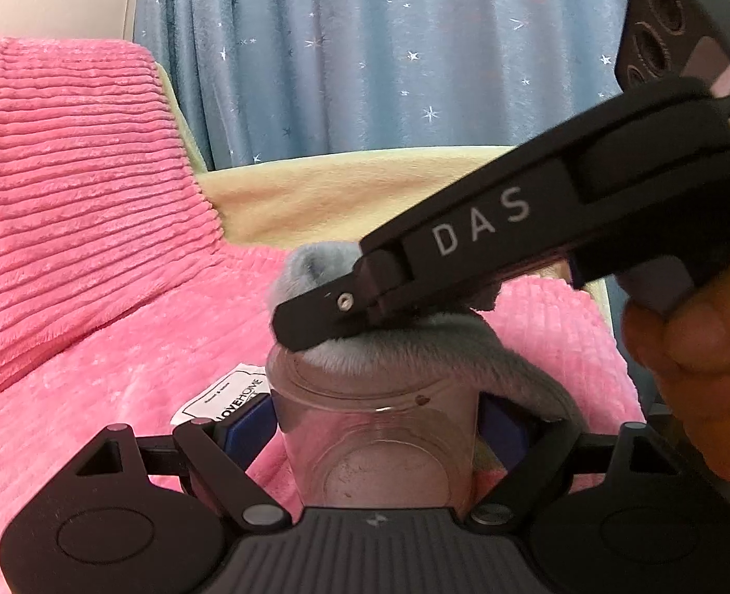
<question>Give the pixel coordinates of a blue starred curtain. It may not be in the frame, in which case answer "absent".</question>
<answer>(378,58)</answer>
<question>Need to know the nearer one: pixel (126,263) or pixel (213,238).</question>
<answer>Pixel (126,263) is nearer the lens.</answer>
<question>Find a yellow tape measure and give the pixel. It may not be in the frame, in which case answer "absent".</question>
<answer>absent</answer>
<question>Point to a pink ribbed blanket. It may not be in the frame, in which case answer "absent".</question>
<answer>(67,204)</answer>
